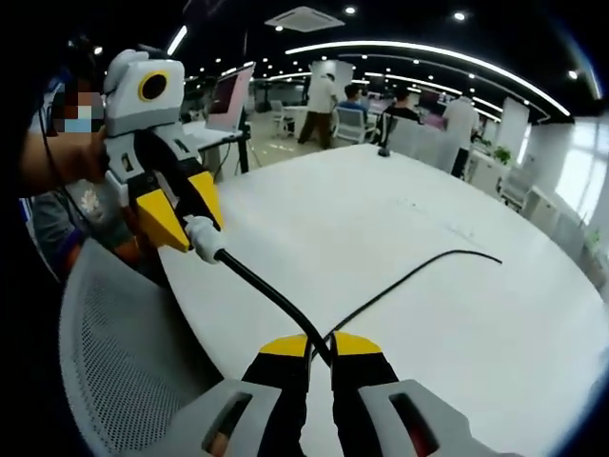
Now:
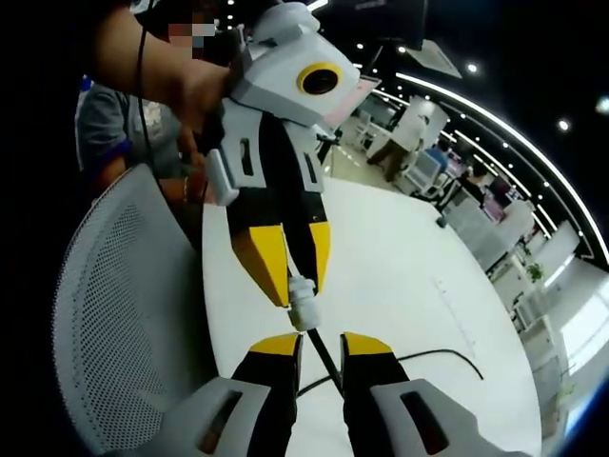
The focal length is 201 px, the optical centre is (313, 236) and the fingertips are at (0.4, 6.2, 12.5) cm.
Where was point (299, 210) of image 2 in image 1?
[179, 176]
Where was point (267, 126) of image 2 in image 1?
[140, 138]
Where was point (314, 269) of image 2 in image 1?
[207, 210]
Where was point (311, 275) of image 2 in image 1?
[204, 214]
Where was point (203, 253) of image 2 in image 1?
[171, 285]
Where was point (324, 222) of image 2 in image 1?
[201, 173]
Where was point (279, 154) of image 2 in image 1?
[154, 150]
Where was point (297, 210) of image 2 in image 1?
[177, 176]
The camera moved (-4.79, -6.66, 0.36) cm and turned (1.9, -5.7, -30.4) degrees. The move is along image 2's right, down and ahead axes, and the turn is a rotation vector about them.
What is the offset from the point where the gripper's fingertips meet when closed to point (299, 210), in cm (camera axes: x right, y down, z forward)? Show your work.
Match in image 1: (179, 176)
Lens distortion: too large to triangulate
Depth ≈ 13.7 cm
Right of the camera = (x - centre x) × depth / focal length = (299 - 313) × 13.7 / 201 = -1.0 cm
Down from the camera = (y - centre y) × depth / focal length = (210 - 236) × 13.7 / 201 = -1.8 cm
From the fingertips = (right, down, depth) - fingertips = (-1.0, -1.8, 13.7) - (0.4, 6.2, 12.5) = (-1.4, -8.0, 1.2) cm
Would closing now pinch that exact spot? no
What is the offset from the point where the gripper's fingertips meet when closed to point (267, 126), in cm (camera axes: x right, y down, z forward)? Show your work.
Match in image 1: (140, 138)
Lens distortion: too large to triangulate
Depth ≈ 13.3 cm
Right of the camera ≈ -3.5 cm
Down from the camera ≈ -8.3 cm
From the fingertips = (right, down, depth) - fingertips = (-3.5, -8.3, 13.3) - (0.4, 6.2, 12.5) = (-3.9, -14.5, 0.8) cm
Would closing now pinch that exact spot? no
